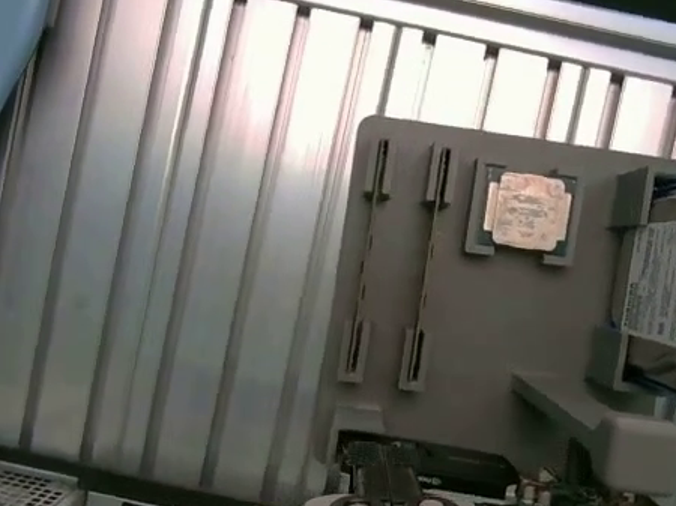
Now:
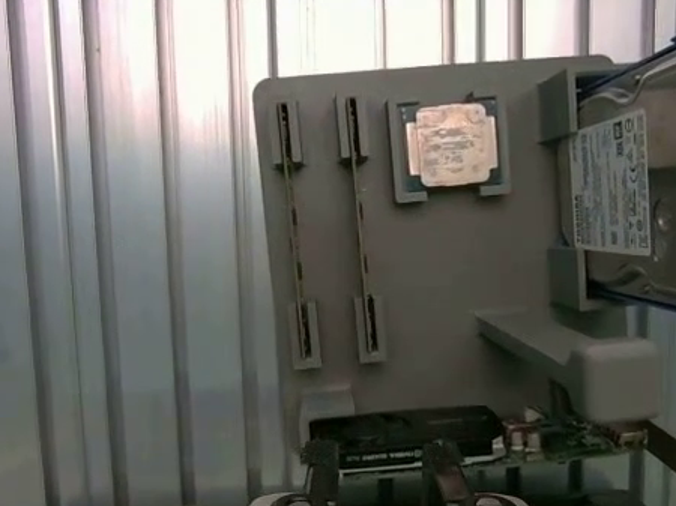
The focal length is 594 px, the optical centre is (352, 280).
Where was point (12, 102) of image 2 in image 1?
[149, 86]
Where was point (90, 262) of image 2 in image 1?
[178, 239]
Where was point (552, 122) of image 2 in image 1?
[624, 211]
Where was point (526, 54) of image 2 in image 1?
[613, 145]
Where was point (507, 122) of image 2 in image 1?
[582, 202]
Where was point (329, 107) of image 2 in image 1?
[425, 152]
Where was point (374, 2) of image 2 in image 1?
[485, 69]
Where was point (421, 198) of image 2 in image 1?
[488, 253]
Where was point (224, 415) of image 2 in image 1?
[260, 406]
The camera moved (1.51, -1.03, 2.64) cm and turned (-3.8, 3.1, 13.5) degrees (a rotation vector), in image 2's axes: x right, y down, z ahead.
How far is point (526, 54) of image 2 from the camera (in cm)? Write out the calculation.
Match in image 1: (613, 145)
Lens distortion: small
With the camera's turn undone = (613, 145) rotated by (3.8, -3.1, -13.5) degrees = (538, 53)
Shift in x = 538 − 526 = 12 px
Pixels from centre = 538 − 352 = 186 px
Depth = (focal length × move right − pixels from centre × move ahead) / shift = (594 × 1.51 − 186 × 2.64) / 12 = (896.94 − 491.04) / 12 = 405.9 / 12 = 33.8 cm
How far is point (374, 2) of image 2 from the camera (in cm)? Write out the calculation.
Match in image 1: (485, 69)
Lens distortion: small
With the camera's turn undone = (485, 69) rotated by (3.8, -3.1, -13.5) degrees = (397, 4)
Shift in x = 397 − 374 = 23 px
Pixels from centre = 397 − 352 = 45 px
Depth = (focal length × move right − pixels from centre × move ahead) / shift = (594 × 1.51 − 45 × 2.64) / 23 = (896.94 − 118.8) / 23 = 778.14 / 23 = 33.8 cm
